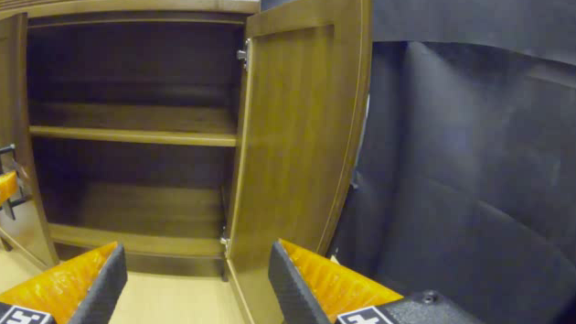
Operator: How much distance separates the camera from pixel x=387, y=18?
Robot: 0.905m
Operator: What's the camera's distance to pixel x=110, y=139?
Robot: 0.405m
Operator: Along the viewing direction, how far away is pixel x=216, y=294?
Robot: 0.585m
Operator: Distance from camera to pixel x=210, y=175: does it exceed 0.7m?
Robot: yes
Operator: Does pixel x=161, y=1 appear deeper in the image than pixel x=419, y=177?
Robot: no
Operator: Has pixel x=206, y=81 got more than 0.5m of space between it and the camera?
Robot: yes
Operator: Estimate, in the real 3D scene, the distance from pixel x=210, y=175 to pixel x=387, y=18.
Robot: 0.876m
